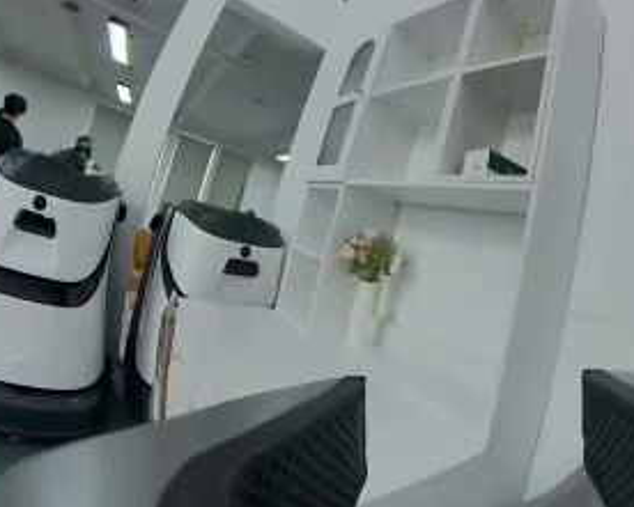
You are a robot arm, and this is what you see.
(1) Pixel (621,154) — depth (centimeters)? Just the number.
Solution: 56.6
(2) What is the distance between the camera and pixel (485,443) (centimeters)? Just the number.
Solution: 54.7
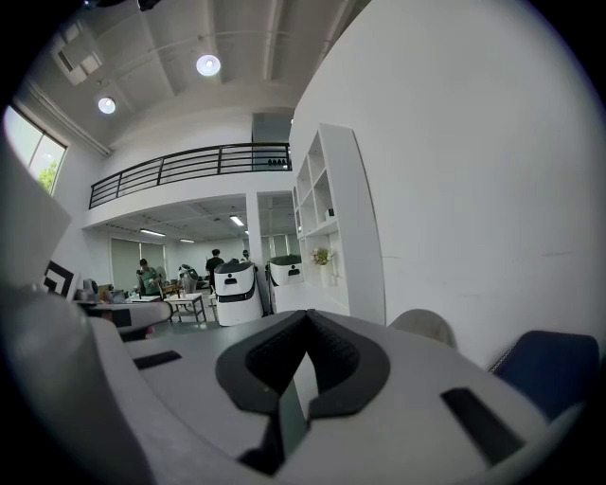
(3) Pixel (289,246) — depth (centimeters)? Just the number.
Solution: 646.0
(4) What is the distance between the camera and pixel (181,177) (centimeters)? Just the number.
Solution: 239.0
